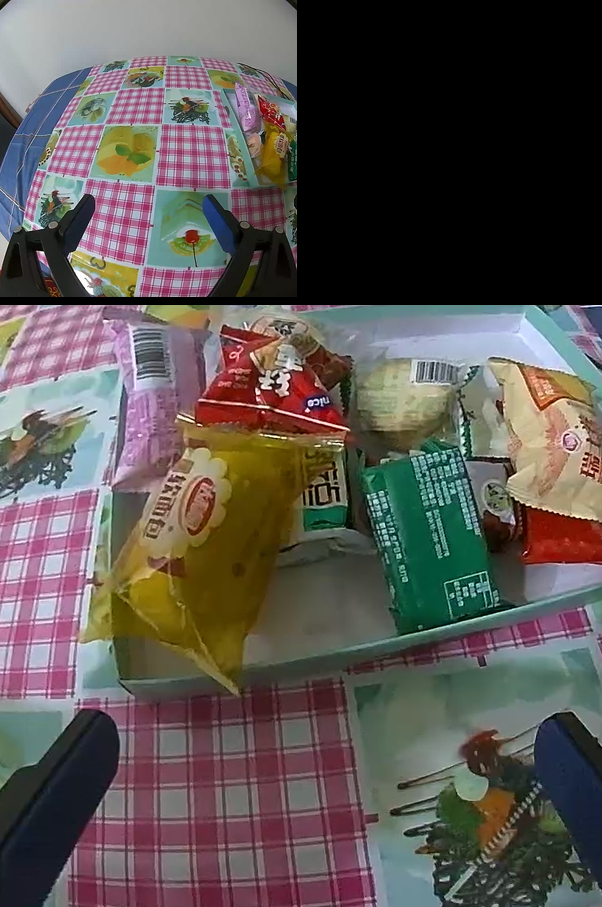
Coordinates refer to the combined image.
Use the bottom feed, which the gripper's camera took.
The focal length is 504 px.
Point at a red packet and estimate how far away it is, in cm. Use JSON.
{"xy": [273, 395], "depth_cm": 22.1}
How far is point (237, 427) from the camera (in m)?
0.213
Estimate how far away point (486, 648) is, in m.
0.217
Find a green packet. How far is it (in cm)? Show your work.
Location: (432, 546)
Edge pixels: (404, 457), (454, 622)
Size in pixels = √((454 - 404)² + (622 - 457)²) = 172 px
Actual size ≈ 7.0 cm
Distance from the camera = focal length · actual size / size in pixels = 504 · 7.0 / 172 = 20.5 cm
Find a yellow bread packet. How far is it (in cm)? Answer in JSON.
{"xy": [191, 554], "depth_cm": 16.6}
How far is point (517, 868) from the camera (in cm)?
16.0
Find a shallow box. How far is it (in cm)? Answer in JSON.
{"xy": [558, 580], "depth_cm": 23.2}
